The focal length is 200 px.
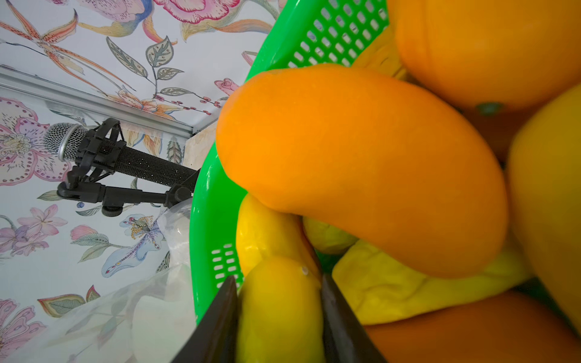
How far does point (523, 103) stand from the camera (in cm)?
6.3

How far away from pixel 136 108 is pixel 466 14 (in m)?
0.638

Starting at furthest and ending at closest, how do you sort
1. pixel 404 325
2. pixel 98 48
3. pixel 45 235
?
pixel 45 235 → pixel 98 48 → pixel 404 325

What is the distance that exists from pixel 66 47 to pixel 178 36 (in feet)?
0.665

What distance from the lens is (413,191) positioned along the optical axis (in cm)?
7.4

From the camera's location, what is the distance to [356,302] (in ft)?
0.283

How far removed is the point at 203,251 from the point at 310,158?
142mm

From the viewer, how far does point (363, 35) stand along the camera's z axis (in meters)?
0.145

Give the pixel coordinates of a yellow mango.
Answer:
(280,321)

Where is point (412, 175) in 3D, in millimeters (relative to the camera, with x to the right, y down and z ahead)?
(46, 1, 73)

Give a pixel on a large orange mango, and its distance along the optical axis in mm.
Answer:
(362, 172), 79 mm

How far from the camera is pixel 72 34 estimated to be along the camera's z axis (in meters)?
0.299

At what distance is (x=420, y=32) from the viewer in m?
0.069

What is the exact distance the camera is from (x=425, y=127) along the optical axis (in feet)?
0.232

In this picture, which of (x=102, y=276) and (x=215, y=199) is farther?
(x=102, y=276)

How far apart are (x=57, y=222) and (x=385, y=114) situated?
65.3 cm

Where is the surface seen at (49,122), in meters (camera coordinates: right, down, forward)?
(-0.513, -0.105, 0.442)

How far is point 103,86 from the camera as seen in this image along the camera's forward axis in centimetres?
43.2

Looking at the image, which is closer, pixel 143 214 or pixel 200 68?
pixel 200 68
